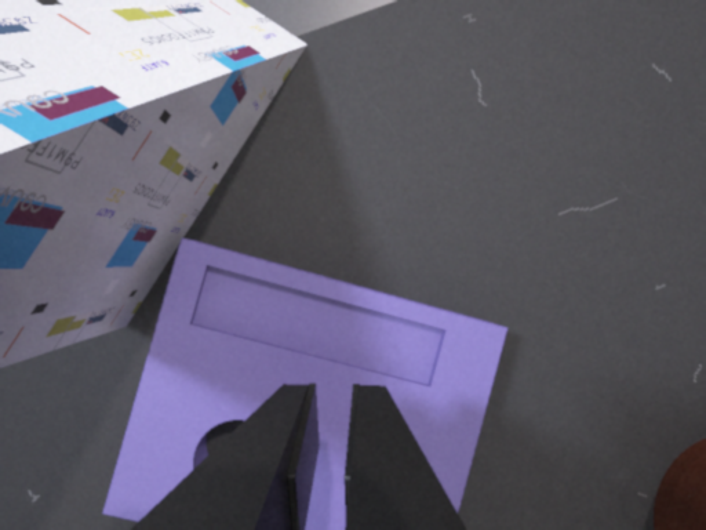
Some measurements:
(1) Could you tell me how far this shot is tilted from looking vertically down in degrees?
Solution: 5
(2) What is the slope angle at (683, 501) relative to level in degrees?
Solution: 84
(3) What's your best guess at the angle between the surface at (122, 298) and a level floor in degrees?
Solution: 90
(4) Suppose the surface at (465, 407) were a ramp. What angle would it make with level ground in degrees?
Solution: 0
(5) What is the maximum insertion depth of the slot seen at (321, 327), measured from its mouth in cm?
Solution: 0.4
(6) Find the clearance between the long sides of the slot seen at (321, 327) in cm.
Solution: 2.0
